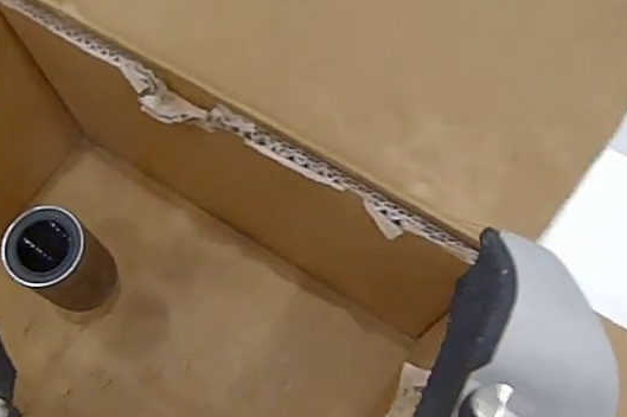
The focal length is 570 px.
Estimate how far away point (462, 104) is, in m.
0.212
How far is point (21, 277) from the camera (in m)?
0.328
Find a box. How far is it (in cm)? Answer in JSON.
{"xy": [283, 38], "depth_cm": 23.5}
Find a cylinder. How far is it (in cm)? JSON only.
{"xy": [51, 247], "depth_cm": 36.1}
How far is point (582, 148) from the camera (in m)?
0.200
